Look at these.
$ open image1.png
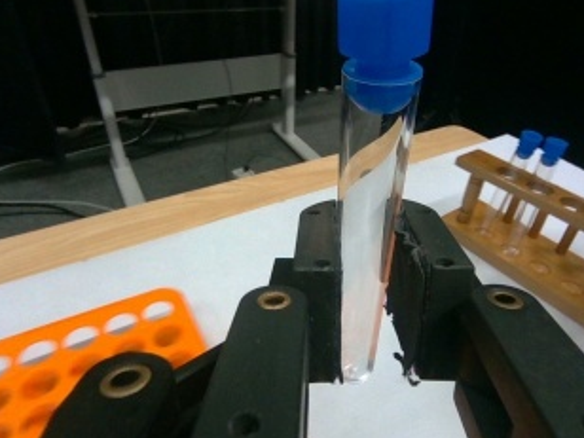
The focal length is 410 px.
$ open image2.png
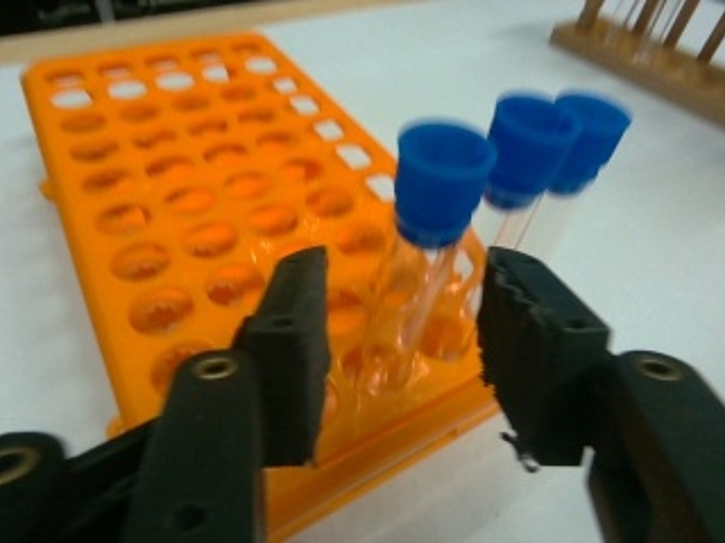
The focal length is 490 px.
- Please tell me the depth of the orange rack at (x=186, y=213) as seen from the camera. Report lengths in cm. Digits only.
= 17.4
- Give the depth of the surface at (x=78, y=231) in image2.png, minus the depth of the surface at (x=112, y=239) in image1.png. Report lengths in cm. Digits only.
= -27.4
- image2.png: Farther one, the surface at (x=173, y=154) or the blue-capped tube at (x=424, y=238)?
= surface at (x=173, y=154)
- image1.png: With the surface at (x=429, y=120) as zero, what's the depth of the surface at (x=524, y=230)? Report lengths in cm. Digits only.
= -115.4
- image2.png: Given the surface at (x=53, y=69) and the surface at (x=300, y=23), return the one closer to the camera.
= surface at (x=53, y=69)
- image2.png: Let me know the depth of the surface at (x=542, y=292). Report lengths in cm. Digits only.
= 8.3
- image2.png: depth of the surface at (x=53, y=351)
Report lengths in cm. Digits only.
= 18.5
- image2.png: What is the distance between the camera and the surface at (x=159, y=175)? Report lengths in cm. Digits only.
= 18.8
